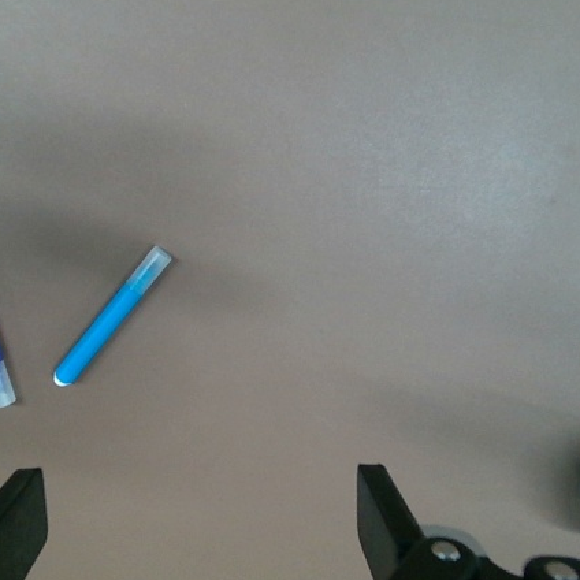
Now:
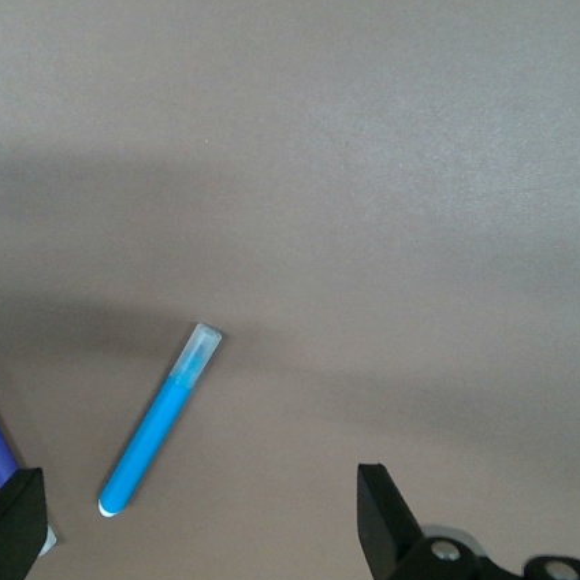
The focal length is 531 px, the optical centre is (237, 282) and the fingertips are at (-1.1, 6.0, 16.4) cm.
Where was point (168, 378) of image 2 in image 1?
[124, 283]
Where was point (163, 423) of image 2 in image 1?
[115, 318]
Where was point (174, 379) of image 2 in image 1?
[129, 285]
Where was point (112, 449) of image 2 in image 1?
[73, 333]
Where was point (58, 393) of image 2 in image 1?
[37, 281]
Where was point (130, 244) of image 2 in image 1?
[113, 173]
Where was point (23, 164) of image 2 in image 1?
[41, 96]
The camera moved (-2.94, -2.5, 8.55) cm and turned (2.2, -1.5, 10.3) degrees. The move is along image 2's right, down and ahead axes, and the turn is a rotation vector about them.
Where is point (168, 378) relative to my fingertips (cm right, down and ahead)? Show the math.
Match in image 1: (124, 283)
Lens distortion: small
With the camera's turn undone = (124, 283) rotated by (-2.2, 1.5, -10.3) degrees = (142, 322)
Parallax in y = 322 - 378 = -56 px
Pixels from centre = 322 - 282 = 40 px
Depth = (focal length * move down - pixels from centre * move ahead) / parallax = (531 * (-2.5) - 40 * 8.55) / (-56) = (-1327.5 - 342) / (-56) = -1669.5 / (-56) = 29.8 cm
Right of the camera = (x - centre x) * depth / focal length = (168 - 237) * 29.8 / 531 = -3.9 cm
Down from the camera = (y - centre y) * depth / focal length = (378 - 282) * 29.8 / 531 = 5.4 cm
From the fingertips = (right, down, depth) - fingertips = (-3.9, 5.4, 29.8) - (-1.1, 6.0, 16.4) = (-2.8, -0.6, 13.4) cm
Would the fingertips close on that exact spot? no
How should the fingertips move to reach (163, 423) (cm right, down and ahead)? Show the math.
Match in image 1: (115, 318)
Lens distortion: small
With the camera's turn undone = (115, 318) rotated by (-2.2, 1.5, -10.3) degrees = (139, 358)
Parallax in y = 358 - 423 = -65 px
Pixels from centre = 358 - 282 = 76 px
Depth = (focal length * move down - pixels from centre * move ahead) / parallax = (531 * (-2.5) - 76 * 8.55) / (-65) = (-1327.5 - 649.8) / (-65) = -1977.3 / (-65) = 30.4 cm
Right of the camera = (x - centre x) * depth / focal length = (163 - 237) * 30.4 / 531 = -4.2 cm
Down from the camera = (y - centre y) * depth / focal length = (423 - 282) * 30.4 / 531 = 8.1 cm
From the fingertips = (right, down, depth) - fingertips = (-4.2, 8.1, 30.4) - (-1.1, 6.0, 16.4) = (-3.1, 2.1, 14.0) cm
Would the fingertips close on that exact spot? no
